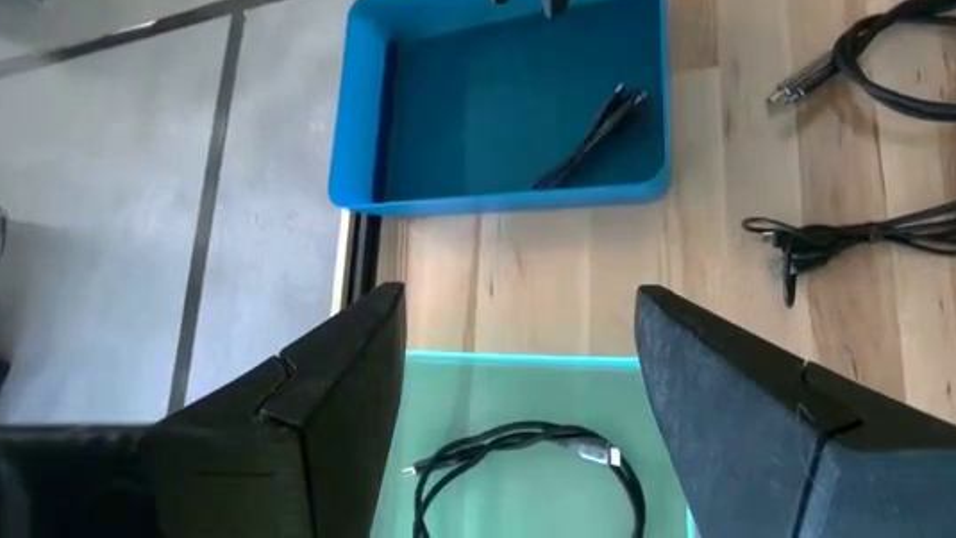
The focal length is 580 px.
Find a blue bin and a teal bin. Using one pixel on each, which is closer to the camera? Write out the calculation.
Blue bin: pixel (479, 83), depth: about 49.1 cm
Teal bin: pixel (535, 494), depth: about 38.9 cm
Depths: 38.9 < 49.1
Answer: teal bin
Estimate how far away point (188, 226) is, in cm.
202.4
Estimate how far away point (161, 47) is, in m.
2.387
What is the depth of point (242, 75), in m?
2.099
